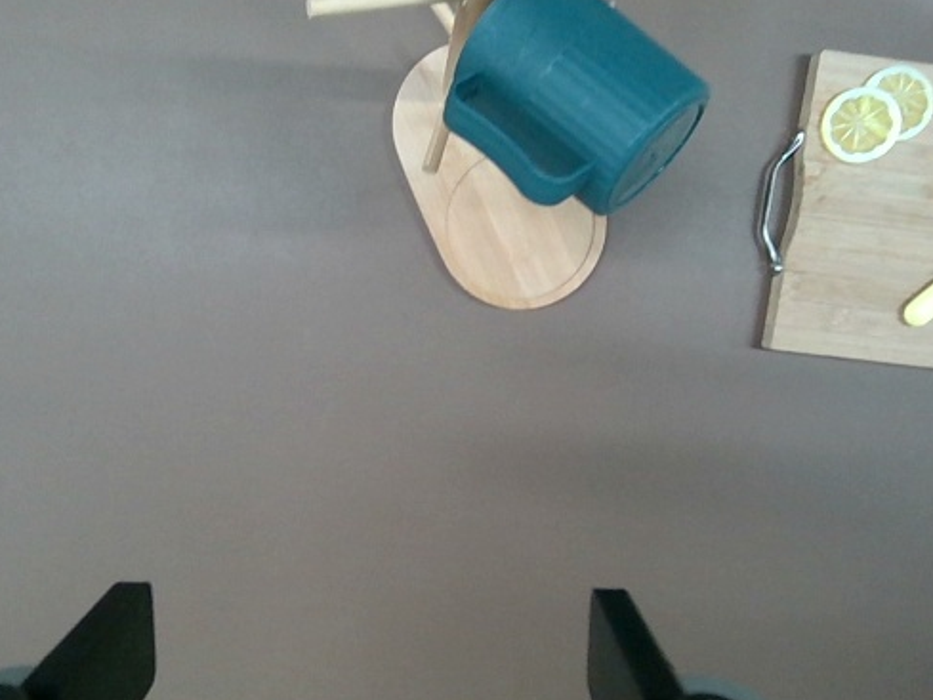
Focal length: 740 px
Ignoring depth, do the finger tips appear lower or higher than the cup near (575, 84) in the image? In the image, the finger tips appear lower than the cup near (575, 84).
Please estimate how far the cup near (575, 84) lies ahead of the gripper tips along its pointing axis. 17.5 centimeters.
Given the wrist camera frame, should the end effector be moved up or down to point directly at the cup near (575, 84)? I'd say up.
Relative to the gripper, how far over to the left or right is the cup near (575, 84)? About 7.8 centimeters to the right.
